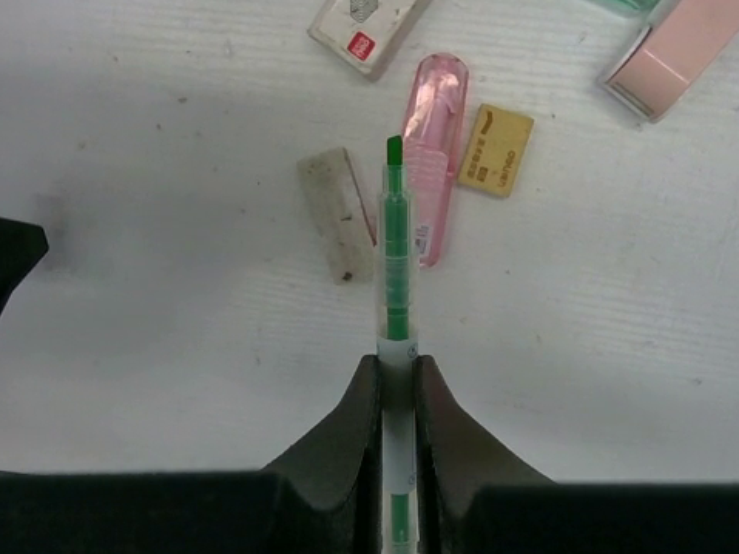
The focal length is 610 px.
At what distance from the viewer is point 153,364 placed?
28.5 cm

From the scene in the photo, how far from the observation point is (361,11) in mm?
230

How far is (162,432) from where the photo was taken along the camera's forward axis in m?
0.290

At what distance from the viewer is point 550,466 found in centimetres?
26.6

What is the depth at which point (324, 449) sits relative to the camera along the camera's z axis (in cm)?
8.9

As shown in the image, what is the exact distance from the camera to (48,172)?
0.276 meters

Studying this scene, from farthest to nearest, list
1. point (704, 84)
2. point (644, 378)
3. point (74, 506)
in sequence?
point (644, 378)
point (704, 84)
point (74, 506)

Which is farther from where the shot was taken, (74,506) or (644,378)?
(644,378)

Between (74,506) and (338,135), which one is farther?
(338,135)

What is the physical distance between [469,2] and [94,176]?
176mm

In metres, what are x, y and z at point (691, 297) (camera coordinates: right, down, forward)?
(0.135, 0.008, 0.245)

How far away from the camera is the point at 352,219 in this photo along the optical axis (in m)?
0.250

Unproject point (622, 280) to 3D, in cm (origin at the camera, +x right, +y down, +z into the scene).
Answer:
(10.6, 0.1, 24.8)

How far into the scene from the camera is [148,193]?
271mm

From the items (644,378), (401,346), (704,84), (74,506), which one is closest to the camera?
(74,506)

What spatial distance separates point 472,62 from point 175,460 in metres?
0.225

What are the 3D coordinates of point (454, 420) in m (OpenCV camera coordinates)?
(0.014, 0.024, 0.101)

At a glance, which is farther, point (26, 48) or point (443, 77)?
point (26, 48)

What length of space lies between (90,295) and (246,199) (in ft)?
0.285

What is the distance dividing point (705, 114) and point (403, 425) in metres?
0.188

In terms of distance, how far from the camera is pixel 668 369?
25.2cm

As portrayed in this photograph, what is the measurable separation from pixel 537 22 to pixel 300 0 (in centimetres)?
9.6

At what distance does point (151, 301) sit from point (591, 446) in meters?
0.207
